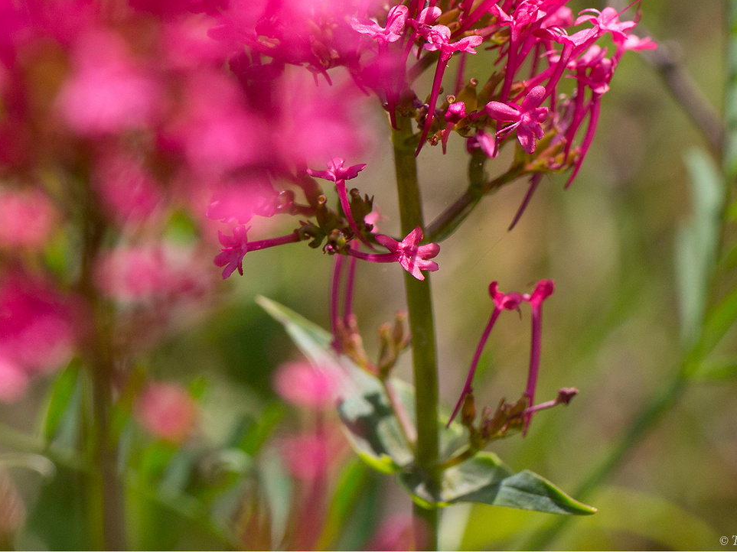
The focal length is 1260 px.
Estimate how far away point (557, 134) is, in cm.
11.7
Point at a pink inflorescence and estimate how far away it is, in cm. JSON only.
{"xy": [437, 21], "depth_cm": 11.0}
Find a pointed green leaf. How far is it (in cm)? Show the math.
Location: (366, 398)
Opposite edges: (257, 297), (446, 457)
Size in the image = √((446 - 257)² + (457 - 297)²) = 248 px
Real size ≈ 2.4 cm
Depth = focal length × real size / size in the image = 1260 × 2.4 / 248 = 12.2 cm
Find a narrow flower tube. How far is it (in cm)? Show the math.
Location: (536, 339)
Opposite edges: (526, 433), (541, 280)
Size in the image = √((541 - 526)² + (433 - 280)²) = 154 px
Real size ≈ 1.4 cm
Depth = focal length × real size / size in the image = 1260 × 1.4 / 154 = 11.5 cm
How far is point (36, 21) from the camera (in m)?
0.154
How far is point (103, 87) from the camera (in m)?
0.148
